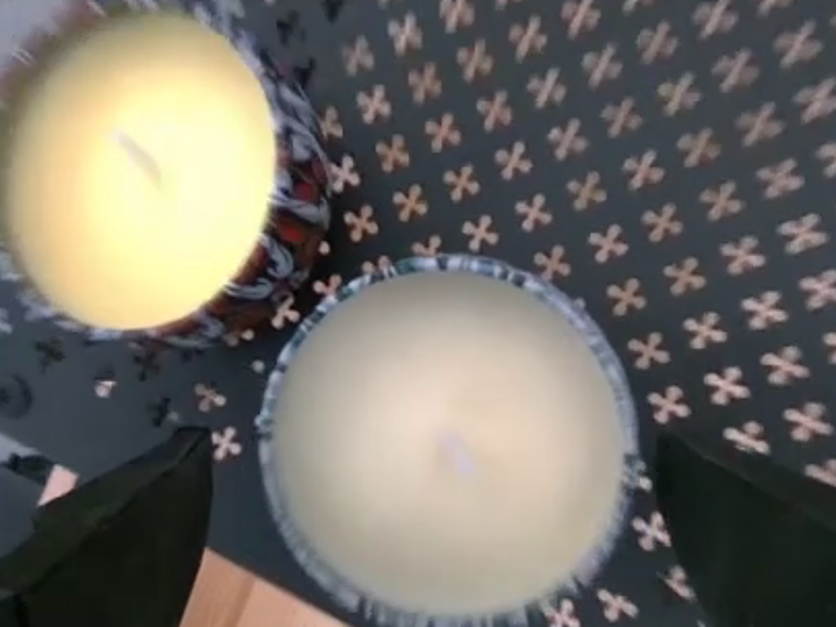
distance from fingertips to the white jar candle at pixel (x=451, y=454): 0.005 m
